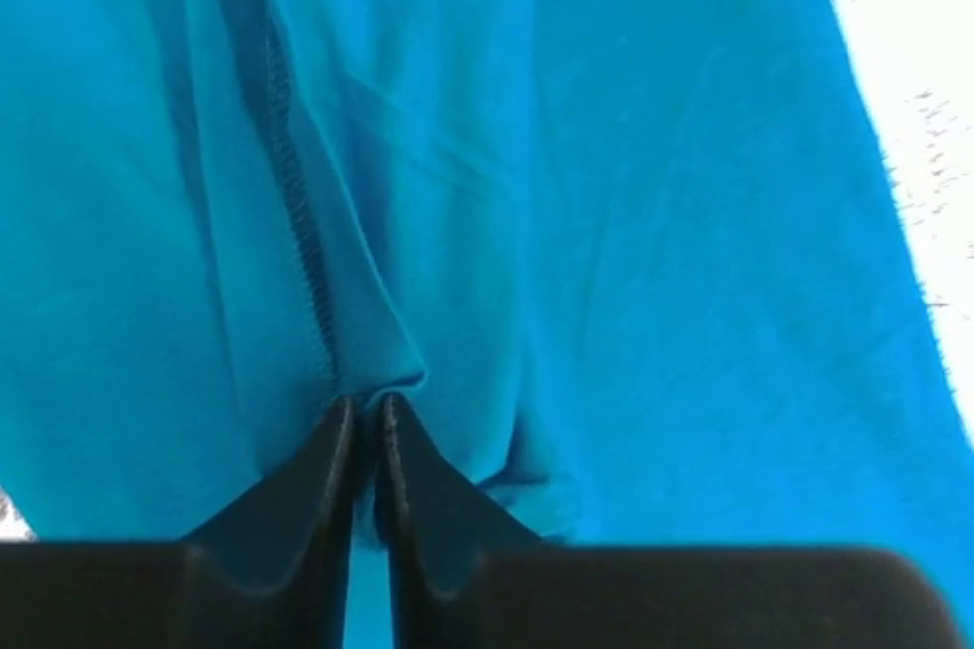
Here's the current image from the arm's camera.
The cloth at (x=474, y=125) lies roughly 0.06 m from the fingertips.
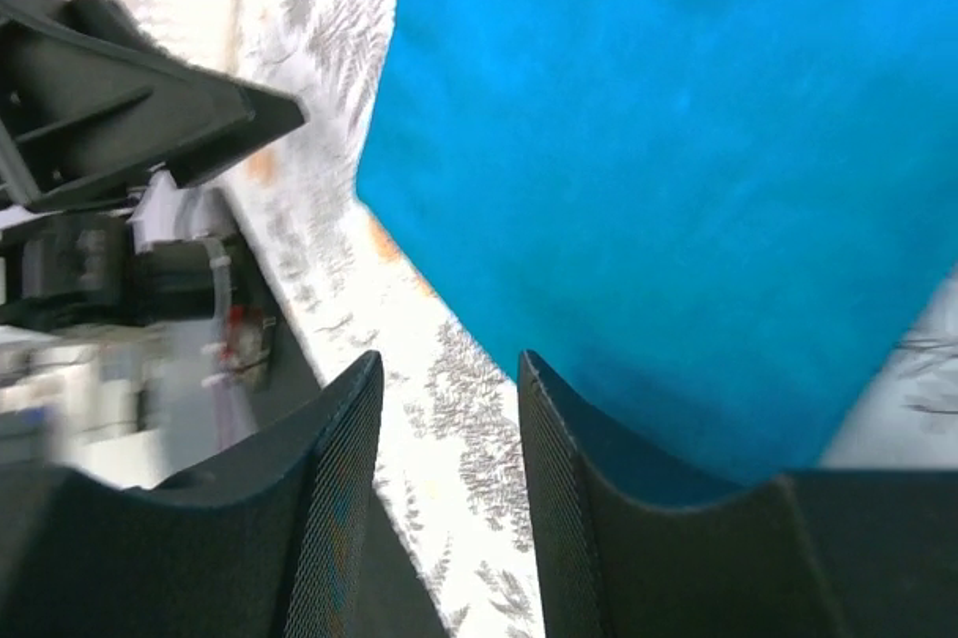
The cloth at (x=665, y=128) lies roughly 0.07 m from the fingertips.
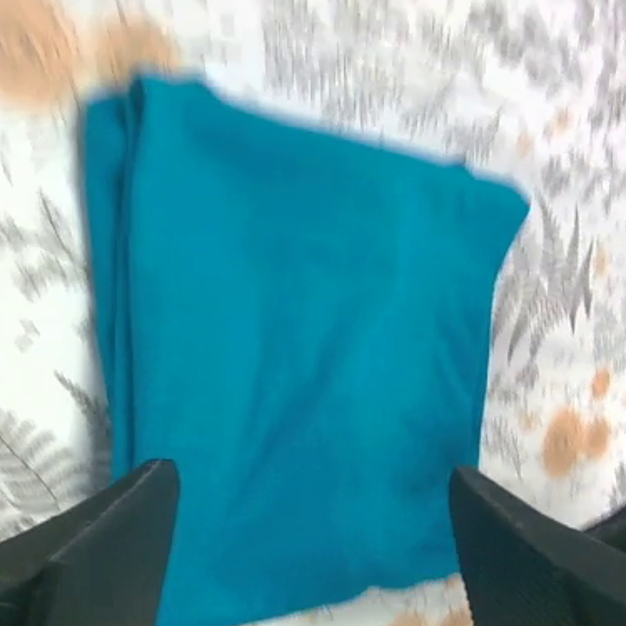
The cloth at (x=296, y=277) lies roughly 0.14 m from the fingertips.
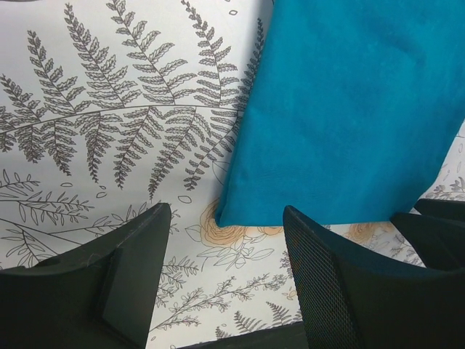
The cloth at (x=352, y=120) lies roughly 0.11 m from the fingertips.
